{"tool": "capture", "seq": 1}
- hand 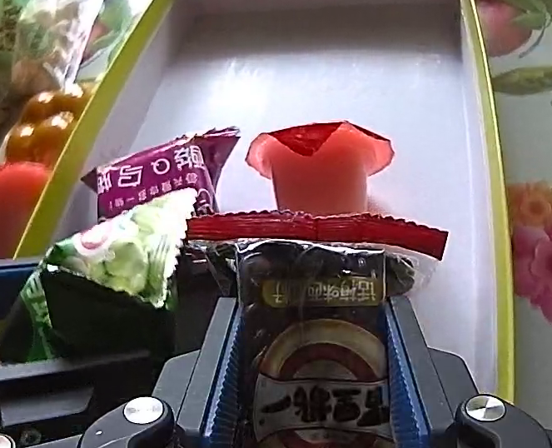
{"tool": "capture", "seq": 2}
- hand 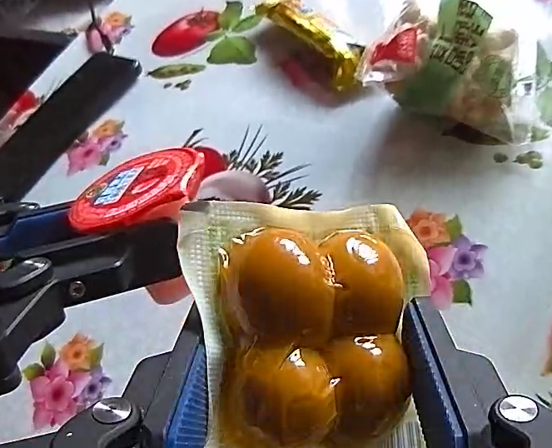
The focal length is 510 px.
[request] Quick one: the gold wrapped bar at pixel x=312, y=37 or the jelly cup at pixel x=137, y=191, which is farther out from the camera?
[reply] the gold wrapped bar
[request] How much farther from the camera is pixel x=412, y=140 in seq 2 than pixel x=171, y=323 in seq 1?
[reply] 14.1 centimeters
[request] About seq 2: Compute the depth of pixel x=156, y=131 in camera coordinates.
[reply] around 33.5 centimeters
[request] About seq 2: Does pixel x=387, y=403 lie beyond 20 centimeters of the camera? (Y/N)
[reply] N
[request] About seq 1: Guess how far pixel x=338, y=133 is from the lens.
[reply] around 14.5 centimeters
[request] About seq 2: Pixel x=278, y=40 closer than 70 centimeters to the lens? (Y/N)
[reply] Y
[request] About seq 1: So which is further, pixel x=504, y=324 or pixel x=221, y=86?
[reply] pixel x=221, y=86
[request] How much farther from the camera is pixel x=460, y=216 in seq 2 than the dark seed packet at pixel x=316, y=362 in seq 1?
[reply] 11.4 centimeters
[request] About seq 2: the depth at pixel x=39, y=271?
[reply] around 12.3 centimeters
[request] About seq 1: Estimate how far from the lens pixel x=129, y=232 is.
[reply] around 13.1 centimeters
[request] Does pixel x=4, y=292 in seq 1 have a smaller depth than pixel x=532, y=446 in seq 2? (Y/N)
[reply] N
